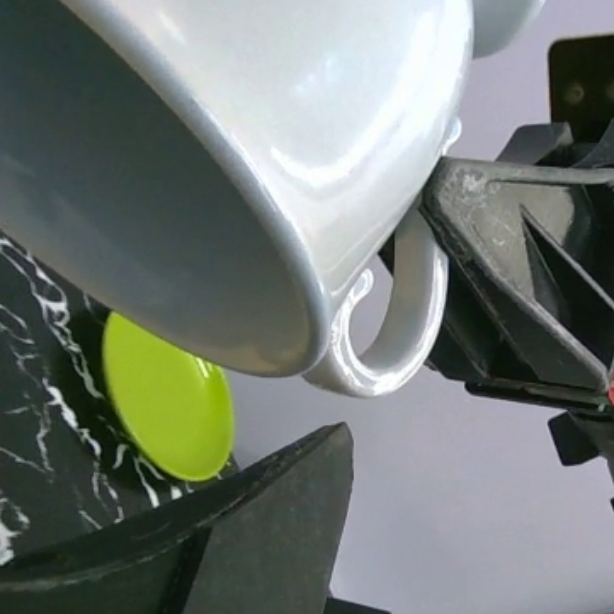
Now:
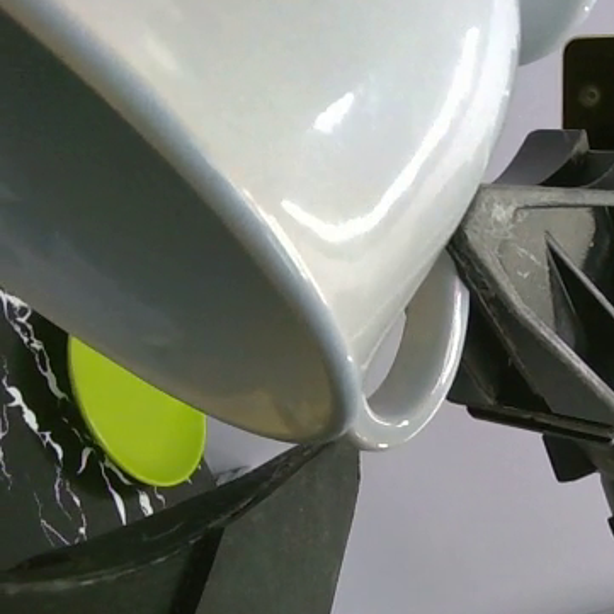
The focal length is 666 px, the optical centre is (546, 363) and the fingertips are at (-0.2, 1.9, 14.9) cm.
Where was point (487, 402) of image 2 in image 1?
[481, 375]
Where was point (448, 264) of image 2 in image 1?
[425, 229]
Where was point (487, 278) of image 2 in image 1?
[461, 241]
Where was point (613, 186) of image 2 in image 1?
[588, 167]
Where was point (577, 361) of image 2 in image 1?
[555, 324]
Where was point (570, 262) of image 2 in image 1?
[548, 236]
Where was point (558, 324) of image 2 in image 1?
[538, 292]
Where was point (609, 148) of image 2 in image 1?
[593, 141]
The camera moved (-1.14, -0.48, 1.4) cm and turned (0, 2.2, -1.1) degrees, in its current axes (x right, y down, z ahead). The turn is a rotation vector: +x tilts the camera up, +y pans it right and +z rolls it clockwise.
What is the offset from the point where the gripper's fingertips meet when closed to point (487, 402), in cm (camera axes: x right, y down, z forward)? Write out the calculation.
Same point in image 1: (481, 375)
Lens distortion: small
Corrected for the turn = (481, 375) rotated by (0, -2.2, 1.1) degrees = (455, 374)
Shift in x = 455 - 487 = -32 px
Pixels from centre = 455 - 546 = -91 px
Depth = (focal length * move right - pixels from centre * move ahead) / shift = (666 * (-1.14) - (-91) * 1.4) / (-32) = (-759.24 - (-127.4)) / (-32) = -631.84 / (-32) = 19.7 cm
Right of the camera = (x - centre x) * depth / focal length = (487 - 546) * 19.7 / 666 = -1.7 cm
Down from the camera = (y - centre y) * depth / focal length = (402 - 363) * 19.7 / 666 = 1.2 cm
From the fingertips = (right, down, depth) - fingertips = (-1.7, 1.2, 19.7) - (-0.2, 1.9, 14.9) = (-1.5, -0.7, 4.8) cm
If I closed now, would that point be between the fingertips? no
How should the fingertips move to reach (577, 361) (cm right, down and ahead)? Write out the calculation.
Same point in image 1: (555, 324)
Lens distortion: small
Corrected for the turn = (555, 324) rotated by (0, -2.2, 1.1) degrees = (530, 324)
Shift in x = 530 - 577 = -47 px
Pixels from centre = 530 - 546 = -16 px
Depth = (focal length * move right - pixels from centre * move ahead) / shift = (666 * (-1.14) - (-16) * 1.4) / (-47) = (-759.24 - (-22.4)) / (-47) = -736.84 / (-47) = 15.7 cm
Right of the camera = (x - centre x) * depth / focal length = (577 - 546) * 15.7 / 666 = 0.7 cm
Down from the camera = (y - centre y) * depth / focal length = (361 - 363) * 15.7 / 666 = 0.0 cm
From the fingertips = (right, down, depth) - fingertips = (0.7, 0.0, 15.7) - (-0.2, 1.9, 14.9) = (0.9, -1.9, 0.8) cm
If I closed now, would that point be between the fingertips? no
